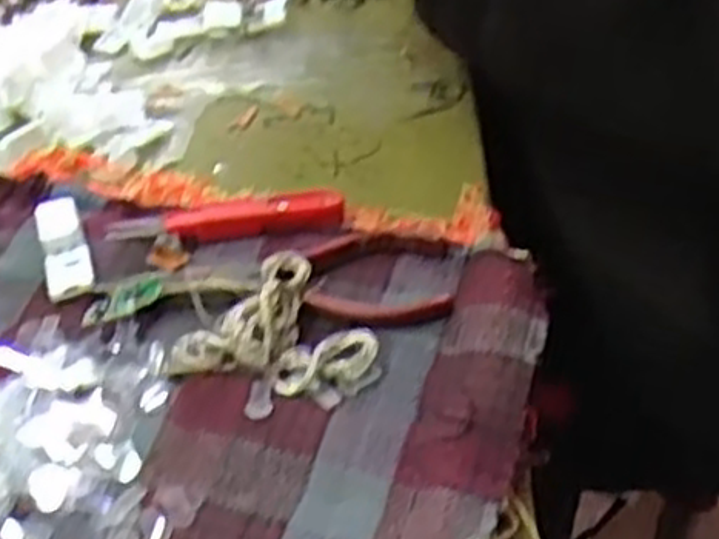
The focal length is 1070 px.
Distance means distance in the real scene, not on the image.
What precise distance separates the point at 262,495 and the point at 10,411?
0.353ft

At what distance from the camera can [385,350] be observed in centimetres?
42.9

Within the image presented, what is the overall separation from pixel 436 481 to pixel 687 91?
0.249 meters

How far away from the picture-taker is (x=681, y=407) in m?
0.668

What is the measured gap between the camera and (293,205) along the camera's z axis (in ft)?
1.639

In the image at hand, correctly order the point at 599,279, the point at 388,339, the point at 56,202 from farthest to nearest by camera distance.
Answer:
the point at 599,279 > the point at 56,202 > the point at 388,339

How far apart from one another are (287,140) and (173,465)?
0.250 meters

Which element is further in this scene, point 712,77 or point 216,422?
point 712,77

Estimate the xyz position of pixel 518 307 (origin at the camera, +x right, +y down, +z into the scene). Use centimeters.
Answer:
(6.5, 1.5, 44.2)

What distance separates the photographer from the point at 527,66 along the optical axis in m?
0.571

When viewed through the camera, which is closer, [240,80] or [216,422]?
[216,422]

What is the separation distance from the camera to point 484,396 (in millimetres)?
407

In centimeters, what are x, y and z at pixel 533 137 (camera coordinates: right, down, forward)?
(9.6, -7.2, 59.3)

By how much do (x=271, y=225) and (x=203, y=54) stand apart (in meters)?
0.237

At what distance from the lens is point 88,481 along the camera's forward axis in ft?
1.274

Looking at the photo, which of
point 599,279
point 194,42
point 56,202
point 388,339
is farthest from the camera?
point 194,42

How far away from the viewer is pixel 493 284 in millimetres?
454

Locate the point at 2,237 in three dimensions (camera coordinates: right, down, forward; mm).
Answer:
(-169, -15, 500)

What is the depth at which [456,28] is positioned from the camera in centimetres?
58.5

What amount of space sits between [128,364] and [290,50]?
30.7 centimetres

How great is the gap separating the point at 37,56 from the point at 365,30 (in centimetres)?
21.8

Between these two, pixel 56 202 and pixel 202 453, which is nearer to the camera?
pixel 202 453

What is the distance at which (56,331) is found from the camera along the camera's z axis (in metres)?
0.450
